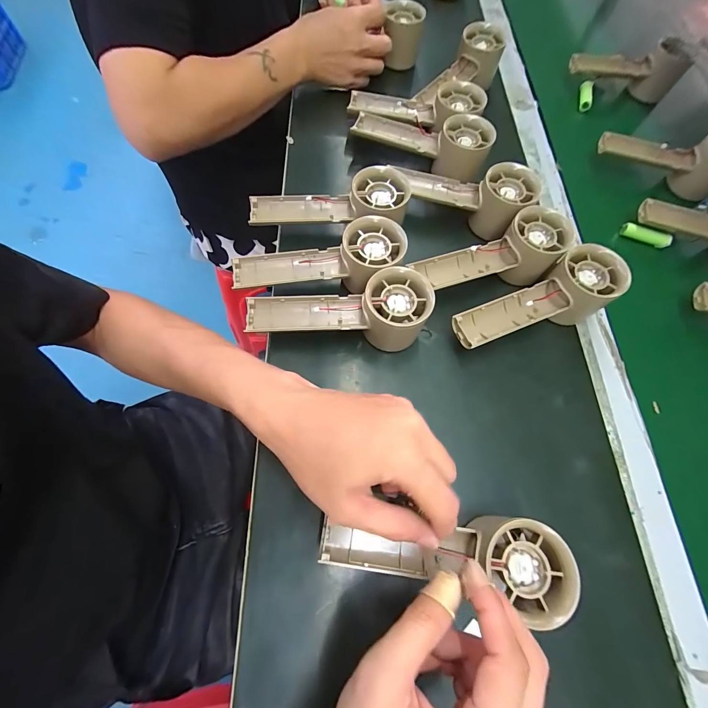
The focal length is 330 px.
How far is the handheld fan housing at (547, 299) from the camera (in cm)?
30.5
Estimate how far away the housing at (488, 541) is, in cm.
21.4
